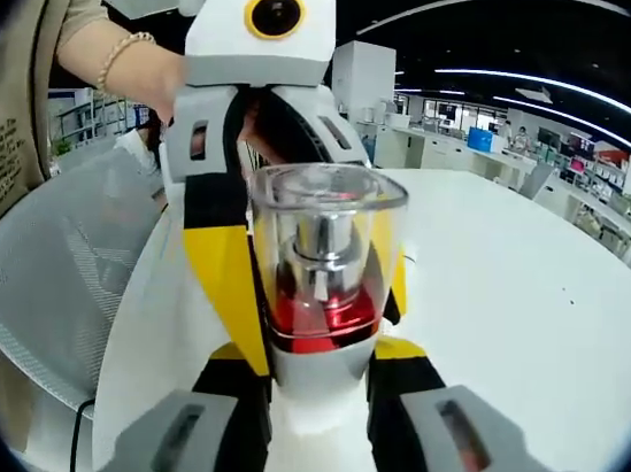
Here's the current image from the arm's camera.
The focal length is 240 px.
Identify whichever of the surface at (178, 368) and the bottle seen at (325, 287) lies farther from the camera. The surface at (178, 368).
the depth at the surface at (166, 280)? ~25.9 centimeters.
which one is more distant the surface at (351, 289) or the surface at (239, 173) The surface at (239, 173).
Looking at this photo, what's the depth of the surface at (200, 123)? ~9.1 centimeters.
Work out how far the surface at (208, 80) is from the camera's viewpoint. ~9.2 centimeters.
